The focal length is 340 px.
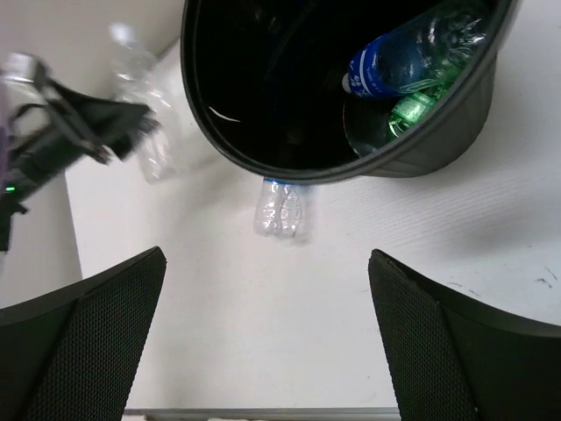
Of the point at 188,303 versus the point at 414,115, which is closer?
the point at 414,115

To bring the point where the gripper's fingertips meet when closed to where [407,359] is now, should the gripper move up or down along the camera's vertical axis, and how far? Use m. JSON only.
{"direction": "down", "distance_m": 0.028}

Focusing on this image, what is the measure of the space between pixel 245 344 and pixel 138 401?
0.374 metres

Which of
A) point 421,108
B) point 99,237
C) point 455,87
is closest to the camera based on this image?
point 455,87

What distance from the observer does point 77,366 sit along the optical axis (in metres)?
0.087

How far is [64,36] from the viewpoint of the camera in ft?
2.051

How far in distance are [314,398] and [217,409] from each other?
0.219m

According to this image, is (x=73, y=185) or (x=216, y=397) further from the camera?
(x=73, y=185)

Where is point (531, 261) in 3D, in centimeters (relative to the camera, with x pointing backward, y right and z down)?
(-37.1, 27.4, 5.0)

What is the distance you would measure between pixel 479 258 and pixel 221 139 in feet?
1.076

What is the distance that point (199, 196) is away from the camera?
2.147 ft

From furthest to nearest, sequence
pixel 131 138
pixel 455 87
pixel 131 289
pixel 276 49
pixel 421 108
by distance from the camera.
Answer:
pixel 131 138 → pixel 421 108 → pixel 276 49 → pixel 455 87 → pixel 131 289

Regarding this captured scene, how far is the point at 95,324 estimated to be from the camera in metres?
0.095

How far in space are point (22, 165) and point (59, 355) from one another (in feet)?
1.439

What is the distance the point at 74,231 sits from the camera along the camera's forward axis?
0.928m

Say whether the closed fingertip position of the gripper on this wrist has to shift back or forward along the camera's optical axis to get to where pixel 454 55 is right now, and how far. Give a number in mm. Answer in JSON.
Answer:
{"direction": "forward", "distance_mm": 136}

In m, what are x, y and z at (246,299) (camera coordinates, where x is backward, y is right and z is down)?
(-0.593, -0.059, 0.144)

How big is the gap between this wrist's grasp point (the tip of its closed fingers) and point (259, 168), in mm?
101

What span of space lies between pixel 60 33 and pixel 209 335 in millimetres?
619

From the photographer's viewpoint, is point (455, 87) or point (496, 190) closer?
point (455, 87)

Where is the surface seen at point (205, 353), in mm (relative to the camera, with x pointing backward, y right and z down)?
(-650, -143, 262)

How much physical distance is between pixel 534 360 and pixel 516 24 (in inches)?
18.01

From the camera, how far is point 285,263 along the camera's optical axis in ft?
1.798

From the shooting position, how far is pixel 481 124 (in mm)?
372

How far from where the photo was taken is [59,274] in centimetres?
89.3

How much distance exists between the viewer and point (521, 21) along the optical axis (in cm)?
37.4

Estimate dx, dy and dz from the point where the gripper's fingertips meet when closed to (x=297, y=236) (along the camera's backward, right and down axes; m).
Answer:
(-0.386, 0.032, 0.015)
